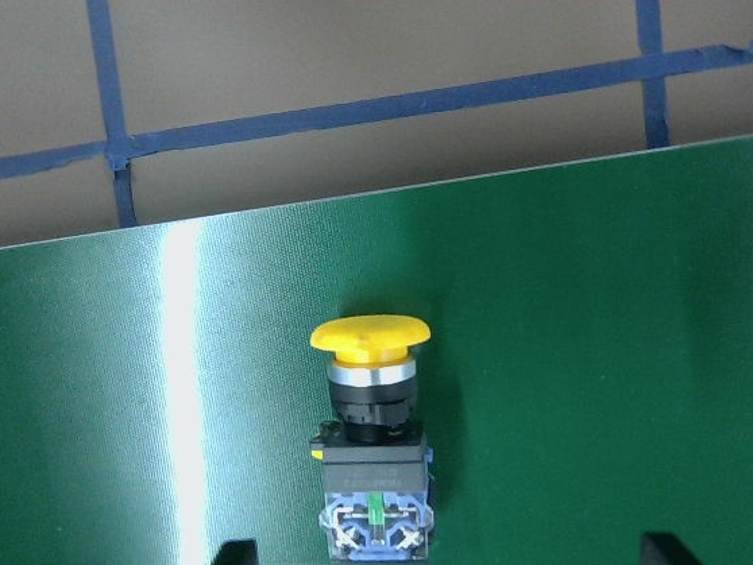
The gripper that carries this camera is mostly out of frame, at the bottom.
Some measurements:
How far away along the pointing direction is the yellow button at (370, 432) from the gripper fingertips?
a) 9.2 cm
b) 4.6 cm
b
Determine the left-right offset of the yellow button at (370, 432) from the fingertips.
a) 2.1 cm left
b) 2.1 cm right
a
